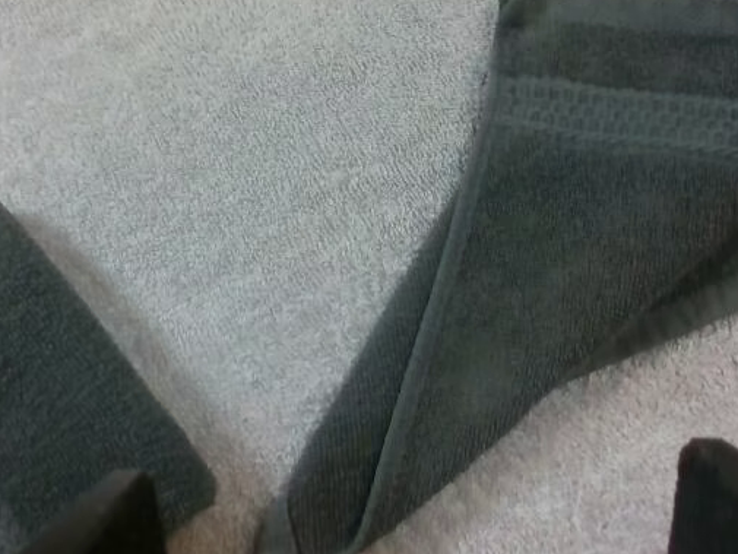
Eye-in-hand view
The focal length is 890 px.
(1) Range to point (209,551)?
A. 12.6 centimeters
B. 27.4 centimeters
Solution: B
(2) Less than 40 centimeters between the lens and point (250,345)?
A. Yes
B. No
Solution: A
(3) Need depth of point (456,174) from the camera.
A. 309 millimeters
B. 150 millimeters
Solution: A
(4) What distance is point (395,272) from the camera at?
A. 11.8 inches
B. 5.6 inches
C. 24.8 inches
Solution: A
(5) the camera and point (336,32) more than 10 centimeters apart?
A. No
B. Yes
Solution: B
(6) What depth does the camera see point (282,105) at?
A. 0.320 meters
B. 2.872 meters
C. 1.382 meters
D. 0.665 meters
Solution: A
